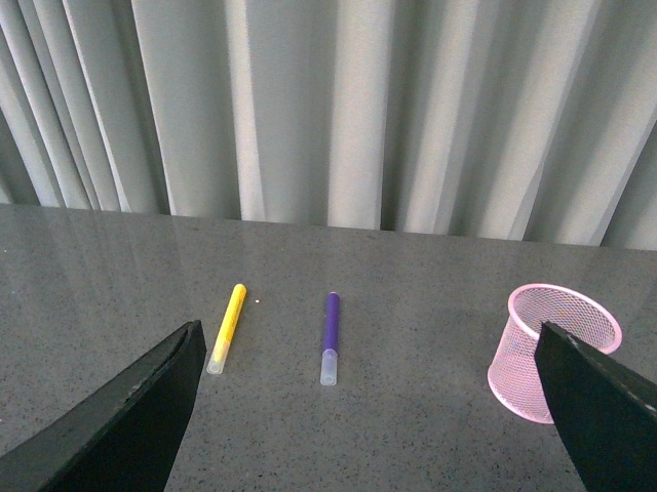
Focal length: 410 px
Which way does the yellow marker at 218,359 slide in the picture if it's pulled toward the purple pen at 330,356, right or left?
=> Right.
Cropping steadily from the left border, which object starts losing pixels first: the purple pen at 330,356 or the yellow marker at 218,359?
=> The yellow marker.
